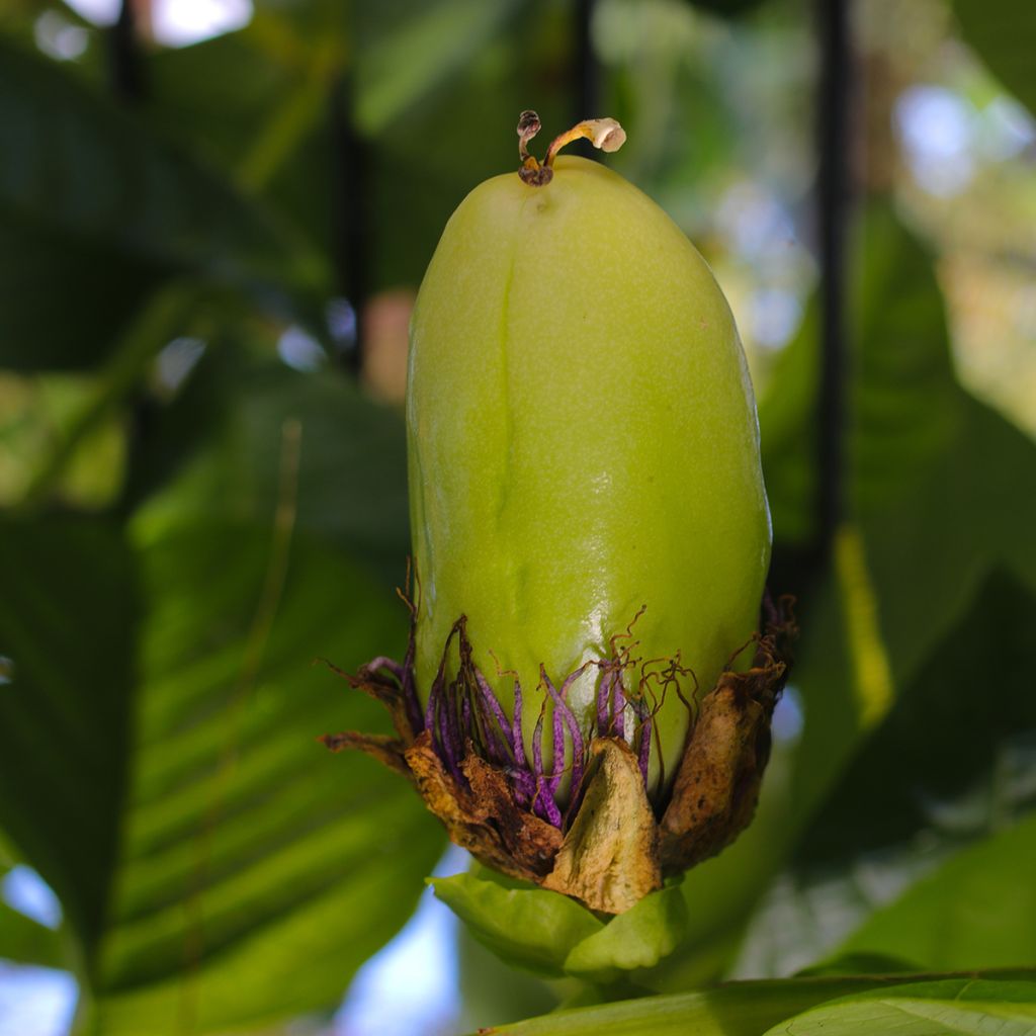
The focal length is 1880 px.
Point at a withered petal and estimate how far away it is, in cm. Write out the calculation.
Location: (609, 835)
Endpoints: (603, 910), (619, 740)
Span in pixels = sqrt((619 - 603)^2 + (910 - 740)^2) = 171 px
True span ≈ 3.0 cm
Depth = focal length * true span / span in pixels = 1880 * 3.0 / 171 = 33.0 cm
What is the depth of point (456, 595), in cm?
33.1
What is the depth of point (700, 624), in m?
0.331
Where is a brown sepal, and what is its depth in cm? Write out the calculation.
Location: (727, 754)
Endpoints: (678, 872), (789, 601)
Span in pixels = sqrt((789 - 678)^2 + (872 - 601)^2) = 293 px
True span ≈ 5.2 cm
Depth = focal length * true span / span in pixels = 1880 * 5.2 / 293 = 33.4 cm
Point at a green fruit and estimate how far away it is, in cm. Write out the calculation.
Location: (578, 447)
Endpoints: (557, 163), (651, 784)
Span in pixels = sqrt((651 - 557)^2 + (784 - 163)^2) = 628 px
True span ≈ 10.8 cm
Depth = focal length * true span / span in pixels = 1880 * 10.8 / 628 = 32.3 cm
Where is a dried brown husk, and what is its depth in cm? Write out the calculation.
Location: (606, 792)
Endpoints: (329, 747), (764, 768)
Span in pixels = sqrt((764 - 329)^2 + (768 - 747)^2) = 436 px
True span ≈ 7.7 cm
Depth = focal length * true span / span in pixels = 1880 * 7.7 / 436 = 33.2 cm
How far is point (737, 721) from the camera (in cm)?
32.9
